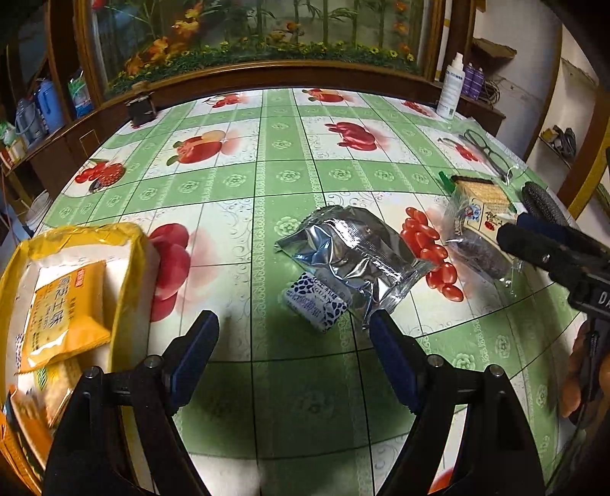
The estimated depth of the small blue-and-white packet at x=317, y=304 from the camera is 12.6 cm.
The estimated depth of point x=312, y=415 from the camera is 10.2 cm.
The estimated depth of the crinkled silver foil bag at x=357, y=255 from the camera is 13.5 cm.
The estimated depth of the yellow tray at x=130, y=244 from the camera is 12.2 cm.
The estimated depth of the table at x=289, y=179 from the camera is 21.5 cm.
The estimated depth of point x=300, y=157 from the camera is 24.2 cm.
